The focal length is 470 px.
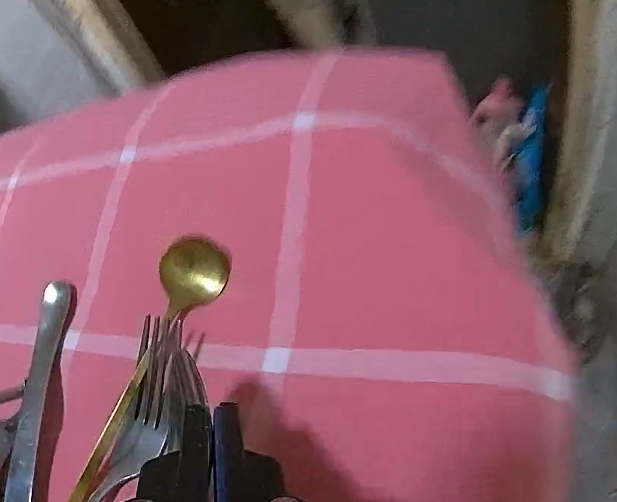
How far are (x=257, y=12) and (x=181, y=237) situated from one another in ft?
4.571

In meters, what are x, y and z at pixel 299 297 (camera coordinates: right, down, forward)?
(-0.003, 0.017, 0.169)

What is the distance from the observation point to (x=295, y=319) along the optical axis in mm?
166

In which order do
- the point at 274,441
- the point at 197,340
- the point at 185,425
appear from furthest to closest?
the point at 197,340, the point at 274,441, the point at 185,425

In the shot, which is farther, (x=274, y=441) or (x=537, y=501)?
(x=274, y=441)

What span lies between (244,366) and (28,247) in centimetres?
16.3

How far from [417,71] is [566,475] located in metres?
0.212

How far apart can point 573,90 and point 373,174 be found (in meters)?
0.650

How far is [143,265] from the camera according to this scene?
200mm

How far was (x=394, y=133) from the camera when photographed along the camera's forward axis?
194 mm

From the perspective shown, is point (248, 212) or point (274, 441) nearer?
point (274, 441)

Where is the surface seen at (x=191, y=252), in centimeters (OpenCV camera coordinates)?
(-4.7, 0.0, 18.3)

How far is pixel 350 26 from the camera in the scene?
1513 mm

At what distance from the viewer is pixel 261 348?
0.538 feet

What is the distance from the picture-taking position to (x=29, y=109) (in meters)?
0.704

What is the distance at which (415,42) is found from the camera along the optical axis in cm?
94.3

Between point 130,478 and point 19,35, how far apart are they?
2.338ft

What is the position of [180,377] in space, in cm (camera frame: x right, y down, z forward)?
(-4.7, 4.7, 16.3)

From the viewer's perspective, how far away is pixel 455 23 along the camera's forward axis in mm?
890

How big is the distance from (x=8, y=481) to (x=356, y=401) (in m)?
0.153

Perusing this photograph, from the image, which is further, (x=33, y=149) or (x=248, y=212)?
(x=33, y=149)

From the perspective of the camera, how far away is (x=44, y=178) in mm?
256

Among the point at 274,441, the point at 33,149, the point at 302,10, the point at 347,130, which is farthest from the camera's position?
the point at 302,10
